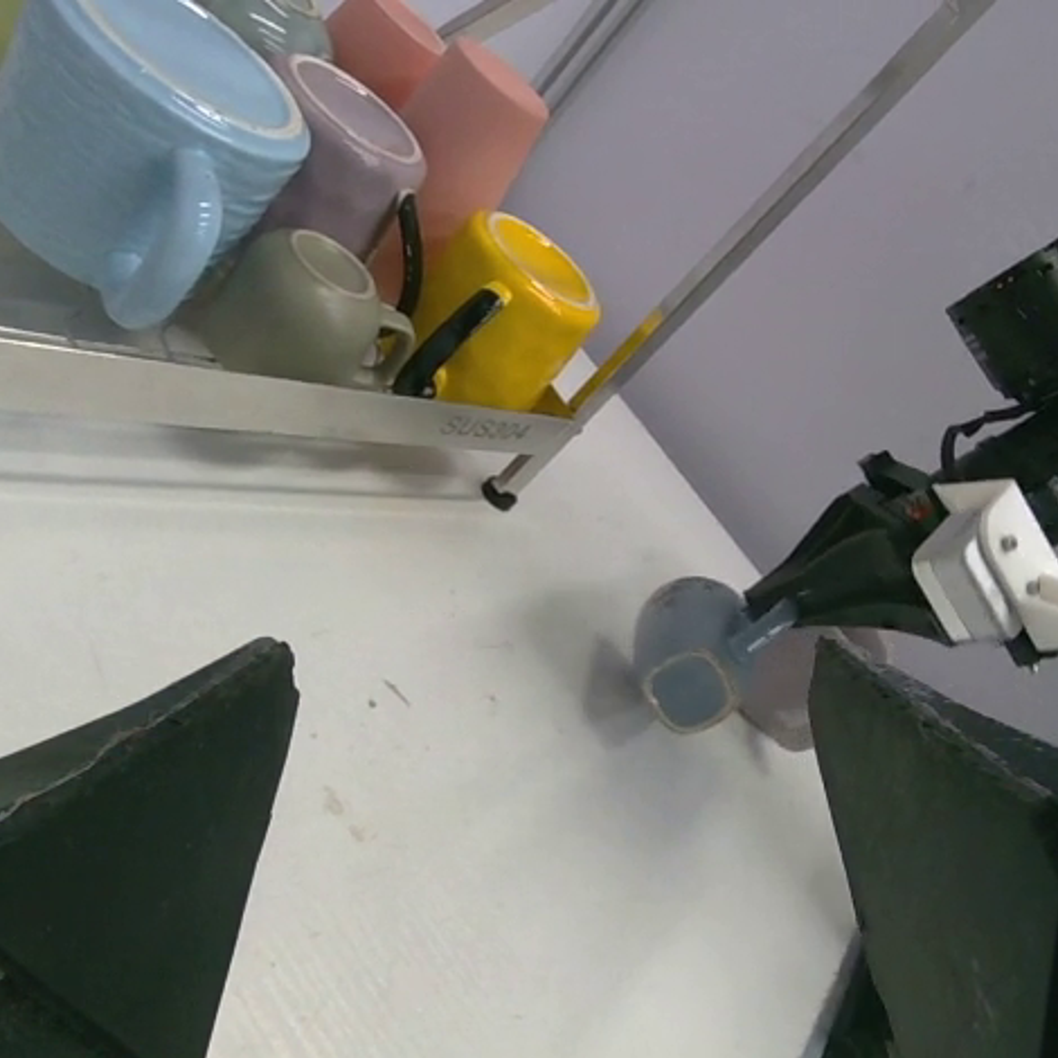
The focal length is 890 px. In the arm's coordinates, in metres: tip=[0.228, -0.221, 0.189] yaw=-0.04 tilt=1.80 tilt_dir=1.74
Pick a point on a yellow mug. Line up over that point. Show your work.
Yellow mug: at (500, 257)
Going straight down, the gripper lands at: (116, 1050)
Error right in the picture ≈ -0.016 m (measured parallel to the ground, though from here the point appears right of the landing spot)
Error up in the picture ≈ 0.301 m
Picture right, in the arm's axes = (cos(yaw), sin(yaw)) = (cos(-0.04), sin(-0.04)) = (0.999, -0.040)
Picture up, in the arm's axes = (-sin(yaw), cos(yaw)) = (0.040, 0.999)
Move = error right × picture right + error up × picture up = -0.016 × (0.999, -0.040) + 0.301 × (0.040, 0.999) = (-0.004, 0.301) m
Target = tip + move = (0.228, -0.221) + (-0.004, 0.301) = (0.224, 0.080) m
Length of the move = √((-0.004)² + 0.301²) = 0.301 m
Lined up before the move (within 0.02 m)? 0.301 ≥ 0.02, so no
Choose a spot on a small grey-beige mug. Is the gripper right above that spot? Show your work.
Small grey-beige mug: at (296, 314)
Going straight down, the gripper lands at: (116, 1050)
Error right in the picture ≈ -0.072 m (measured parallel to the ground, though from here the point appears right of the landing spot)
Error up in the picture ≈ 0.220 m
Picture right, in the arm's axes = (cos(yaw), sin(yaw)) = (cos(-0.04), sin(-0.04)) = (0.999, -0.040)
Picture up, in the arm's axes = (-sin(yaw), cos(yaw)) = (0.040, 0.999)
Move = error right × picture right + error up × picture up = -0.072 × (0.999, -0.040) + 0.220 × (0.040, 0.999) = (-0.063, 0.223) m
Target = tip + move = (0.228, -0.221) + (-0.063, 0.223) = (0.165, 0.002) m
Length of the move = √((-0.063)² + 0.223²) = 0.232 m
Lined up (within 0.02 m)? 0.232 ≥ 0.02, so no
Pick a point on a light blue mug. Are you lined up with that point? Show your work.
Light blue mug: at (145, 136)
Going straight down, the gripper lands at: (116, 1050)
Error right in the picture ≈ -0.143 m (measured parallel to the ground, though from here the point appears right of the landing spot)
Error up in the picture ≈ 0.202 m
Picture right, in the arm's axes = (cos(yaw), sin(yaw)) = (cos(-0.04), sin(-0.04)) = (0.999, -0.040)
Picture up, in the arm's axes = (-sin(yaw), cos(yaw)) = (0.040, 0.999)
Move = error right × picture right + error up × picture up = -0.143 × (0.999, -0.040) + 0.202 × (0.040, 0.999) = (-0.135, 0.208) m
Target = tip + move = (0.228, -0.221) + (-0.135, 0.208) = (0.093, -0.013) m
Length of the move = √((-0.135)² + 0.208²) = 0.248 m
Lined up (within 0.02 m)? 0.248 ≥ 0.02, so no
